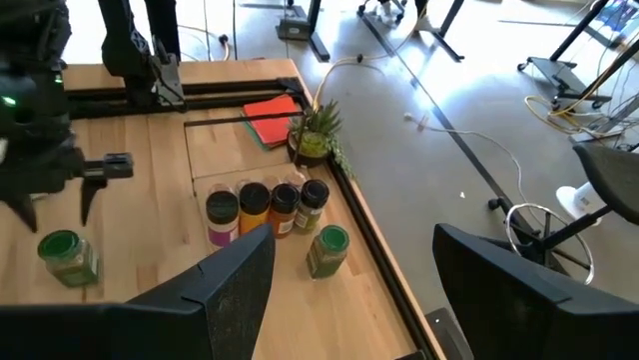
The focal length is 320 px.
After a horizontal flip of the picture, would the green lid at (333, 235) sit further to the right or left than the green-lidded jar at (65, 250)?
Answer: left
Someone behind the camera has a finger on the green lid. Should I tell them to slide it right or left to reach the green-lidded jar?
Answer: left
